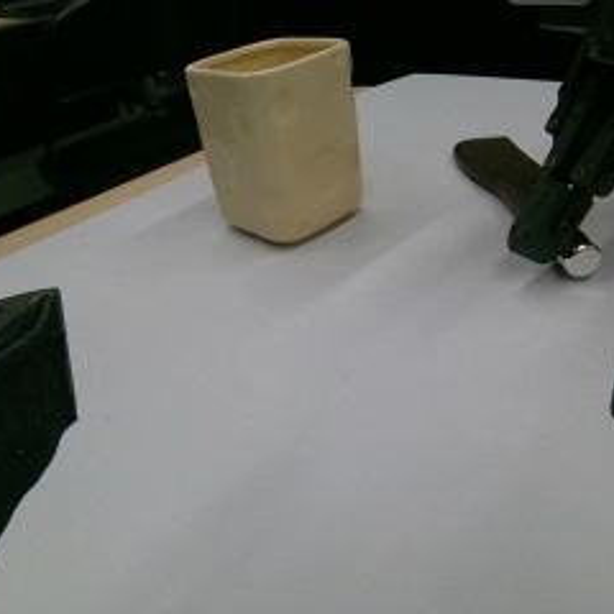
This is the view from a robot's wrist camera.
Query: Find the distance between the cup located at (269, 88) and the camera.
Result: 11.9in
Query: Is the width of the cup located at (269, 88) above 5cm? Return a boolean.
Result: true
